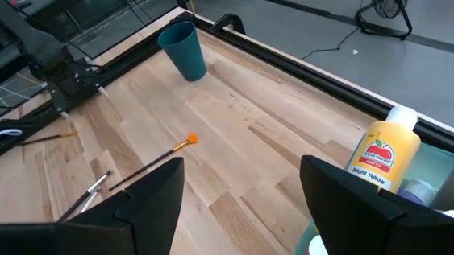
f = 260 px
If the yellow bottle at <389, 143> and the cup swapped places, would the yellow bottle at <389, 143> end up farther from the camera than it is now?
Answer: yes
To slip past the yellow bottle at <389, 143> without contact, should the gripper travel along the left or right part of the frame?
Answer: left
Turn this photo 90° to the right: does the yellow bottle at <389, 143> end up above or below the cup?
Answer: below
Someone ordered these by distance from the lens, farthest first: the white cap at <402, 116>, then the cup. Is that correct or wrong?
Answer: wrong
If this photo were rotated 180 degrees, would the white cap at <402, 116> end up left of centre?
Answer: yes
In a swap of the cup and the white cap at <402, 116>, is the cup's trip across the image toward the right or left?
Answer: right
